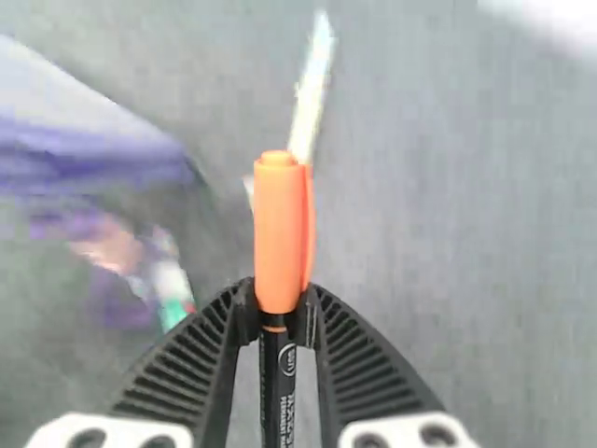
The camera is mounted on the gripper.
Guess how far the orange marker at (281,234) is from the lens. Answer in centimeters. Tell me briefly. Close to 11.2 cm.
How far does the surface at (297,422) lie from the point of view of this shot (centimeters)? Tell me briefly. Roughly 23.9 cm from the viewpoint.
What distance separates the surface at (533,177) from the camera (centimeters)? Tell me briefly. 32.4 cm.
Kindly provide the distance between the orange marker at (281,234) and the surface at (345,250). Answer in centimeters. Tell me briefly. Somewhere around 17.3 cm.
